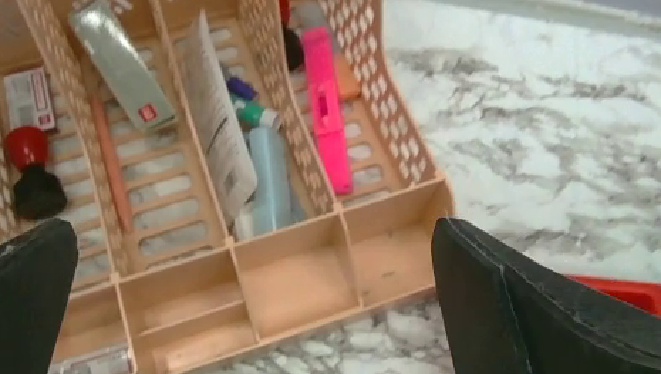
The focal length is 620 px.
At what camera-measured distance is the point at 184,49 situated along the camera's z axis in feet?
1.783

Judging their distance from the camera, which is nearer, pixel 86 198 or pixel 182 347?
pixel 182 347

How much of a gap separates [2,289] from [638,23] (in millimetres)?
675

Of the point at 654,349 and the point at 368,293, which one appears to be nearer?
the point at 654,349

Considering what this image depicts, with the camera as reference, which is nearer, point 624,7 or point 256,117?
point 256,117

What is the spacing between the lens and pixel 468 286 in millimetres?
127

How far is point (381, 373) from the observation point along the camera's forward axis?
0.482m

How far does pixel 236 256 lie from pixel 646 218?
1.179ft

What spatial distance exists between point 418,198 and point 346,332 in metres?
0.121

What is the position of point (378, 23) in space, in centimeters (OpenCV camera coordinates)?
(3.7, -12.7, 47.8)

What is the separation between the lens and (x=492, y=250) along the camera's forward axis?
12.1 centimetres

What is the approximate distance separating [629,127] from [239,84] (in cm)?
36.3

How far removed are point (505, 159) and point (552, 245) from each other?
0.085m

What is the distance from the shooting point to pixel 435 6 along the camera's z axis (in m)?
0.633

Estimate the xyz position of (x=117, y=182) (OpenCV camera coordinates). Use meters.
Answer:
(-0.182, -0.004, 0.513)

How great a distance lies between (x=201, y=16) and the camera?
52.1 cm

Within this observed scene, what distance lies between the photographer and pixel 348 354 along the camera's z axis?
19.13 inches

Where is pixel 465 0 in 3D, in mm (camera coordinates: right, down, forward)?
(139, -193, 640)

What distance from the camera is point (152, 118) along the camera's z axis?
50.7 centimetres

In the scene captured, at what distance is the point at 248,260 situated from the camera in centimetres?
45.2

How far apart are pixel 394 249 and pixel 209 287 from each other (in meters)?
0.154

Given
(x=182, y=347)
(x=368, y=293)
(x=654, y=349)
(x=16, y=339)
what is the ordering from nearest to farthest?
1. (x=654, y=349)
2. (x=16, y=339)
3. (x=182, y=347)
4. (x=368, y=293)

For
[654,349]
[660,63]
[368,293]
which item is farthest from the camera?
[660,63]
